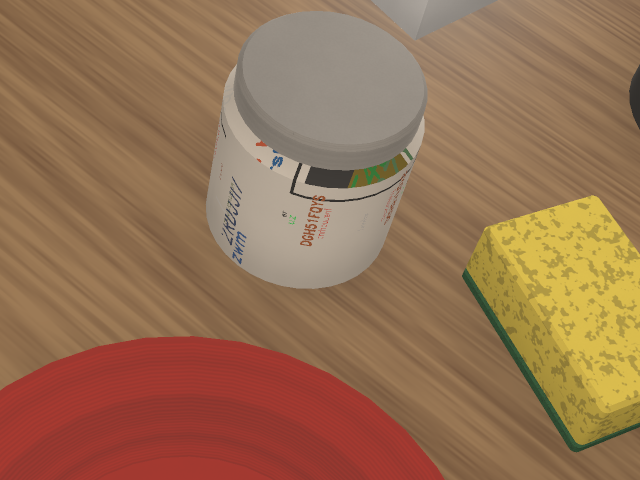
[request] How wide is the jar where the fingers would close on it? Tell me briefly.
[reply] Best guess: 8 centimeters.
[request] Give me the longest visible dimension of the jar. Answer in a sentence.
[reply] I'd guess 12 centimeters.
[request] the depth at the sponge? Answer in a sentence.
[reply] The camera is 48 centimeters from the sponge.
[request] What's the range from the camera to the jar? Answer in a sentence.
[reply] It's about 43 centimeters away.
[request] Between the jar at 314,148 and the sponge at 567,314, how far is it? Answer in a sentence.
[reply] The distance is about 13 centimeters.
